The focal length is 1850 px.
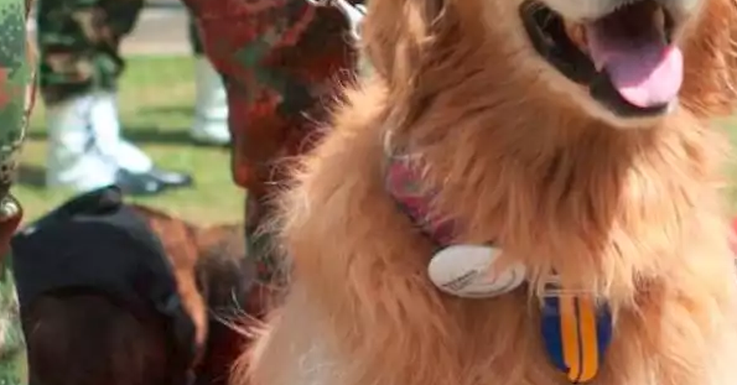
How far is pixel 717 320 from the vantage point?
2867 mm

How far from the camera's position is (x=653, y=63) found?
276 centimetres

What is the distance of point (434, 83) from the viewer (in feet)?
9.64

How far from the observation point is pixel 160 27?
17369 mm

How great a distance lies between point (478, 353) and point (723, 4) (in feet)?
2.40

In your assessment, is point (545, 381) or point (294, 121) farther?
point (294, 121)

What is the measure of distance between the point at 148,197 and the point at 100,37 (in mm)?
726

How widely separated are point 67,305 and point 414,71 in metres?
2.17

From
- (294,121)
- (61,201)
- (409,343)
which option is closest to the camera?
(409,343)

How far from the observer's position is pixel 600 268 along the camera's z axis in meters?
2.80

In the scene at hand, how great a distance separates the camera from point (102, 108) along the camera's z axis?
8.27 m

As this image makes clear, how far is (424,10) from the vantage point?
2940mm

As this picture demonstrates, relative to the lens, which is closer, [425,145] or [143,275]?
[425,145]

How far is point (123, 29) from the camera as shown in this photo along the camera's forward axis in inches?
331

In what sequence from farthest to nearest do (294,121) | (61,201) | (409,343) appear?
(61,201) → (294,121) → (409,343)

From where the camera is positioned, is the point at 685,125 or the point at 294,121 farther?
the point at 294,121

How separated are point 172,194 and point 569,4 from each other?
5636 mm

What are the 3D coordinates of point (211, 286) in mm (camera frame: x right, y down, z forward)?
(-436, 263, 5209)

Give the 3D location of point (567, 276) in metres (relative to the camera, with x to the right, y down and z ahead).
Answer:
(0.30, 0.13, 2.79)

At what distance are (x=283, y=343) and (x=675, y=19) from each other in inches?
32.2

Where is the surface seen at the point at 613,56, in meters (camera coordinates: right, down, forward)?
(0.37, -0.21, 2.77)

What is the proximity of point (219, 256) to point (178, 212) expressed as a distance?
2.49 metres

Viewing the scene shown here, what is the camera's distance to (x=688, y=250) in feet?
9.43
